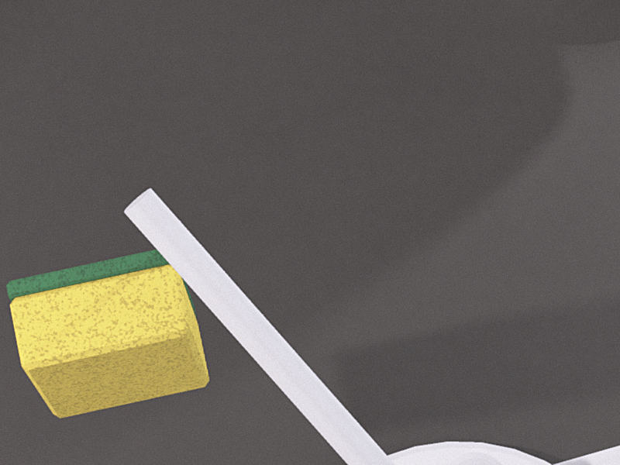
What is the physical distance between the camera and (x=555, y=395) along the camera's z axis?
3.881 ft

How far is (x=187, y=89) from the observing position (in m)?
1.22

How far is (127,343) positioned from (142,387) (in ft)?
0.22

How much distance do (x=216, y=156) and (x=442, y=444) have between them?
15.9cm

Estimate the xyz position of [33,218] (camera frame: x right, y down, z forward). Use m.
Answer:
(-0.117, -0.006, 1.211)

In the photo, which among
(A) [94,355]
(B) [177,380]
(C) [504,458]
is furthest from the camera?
(C) [504,458]

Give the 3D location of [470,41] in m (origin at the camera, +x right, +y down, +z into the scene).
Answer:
(0.069, -0.082, 1.223)

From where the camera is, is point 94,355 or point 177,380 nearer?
point 94,355

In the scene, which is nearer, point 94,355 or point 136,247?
point 94,355

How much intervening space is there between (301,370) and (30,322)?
9.9 cm

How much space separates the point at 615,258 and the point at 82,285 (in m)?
0.29

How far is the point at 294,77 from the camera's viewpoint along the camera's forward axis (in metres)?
1.22

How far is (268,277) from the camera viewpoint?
3.939ft

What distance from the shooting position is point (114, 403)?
41.87 inches

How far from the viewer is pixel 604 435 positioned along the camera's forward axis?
1178 mm

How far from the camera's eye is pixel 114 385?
103.5cm

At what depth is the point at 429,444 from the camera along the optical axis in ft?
3.83

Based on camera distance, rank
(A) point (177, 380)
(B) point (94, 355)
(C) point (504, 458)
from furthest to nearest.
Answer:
(C) point (504, 458) → (A) point (177, 380) → (B) point (94, 355)

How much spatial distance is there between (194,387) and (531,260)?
0.20m

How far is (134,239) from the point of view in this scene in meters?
1.21

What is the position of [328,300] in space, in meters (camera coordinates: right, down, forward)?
(0.008, 0.028, 1.197)

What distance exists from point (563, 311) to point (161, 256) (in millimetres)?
257

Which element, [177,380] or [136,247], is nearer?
[177,380]
